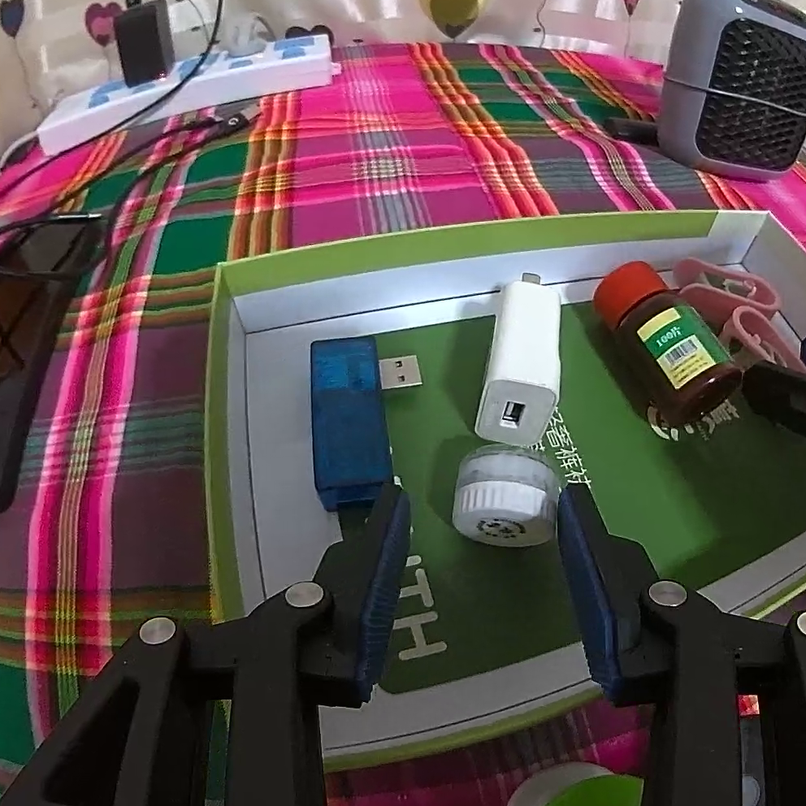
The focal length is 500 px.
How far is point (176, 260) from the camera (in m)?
0.191
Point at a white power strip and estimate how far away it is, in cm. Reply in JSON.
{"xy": [288, 64], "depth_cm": 30.0}
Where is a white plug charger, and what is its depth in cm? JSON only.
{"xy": [522, 376], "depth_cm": 13.1}
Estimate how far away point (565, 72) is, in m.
0.389
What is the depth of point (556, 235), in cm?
18.1
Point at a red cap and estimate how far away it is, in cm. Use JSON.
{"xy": [635, 281], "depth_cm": 16.9}
